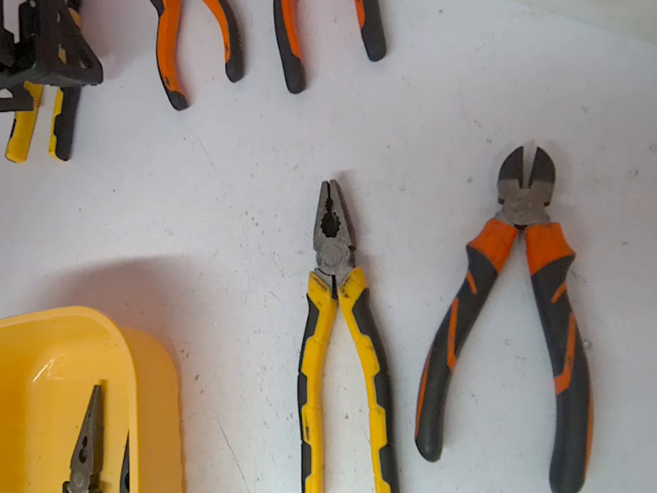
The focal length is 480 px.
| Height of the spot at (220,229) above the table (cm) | 0 |
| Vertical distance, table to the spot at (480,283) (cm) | 2 |
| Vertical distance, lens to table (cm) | 29 |
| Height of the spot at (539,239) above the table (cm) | 2 |
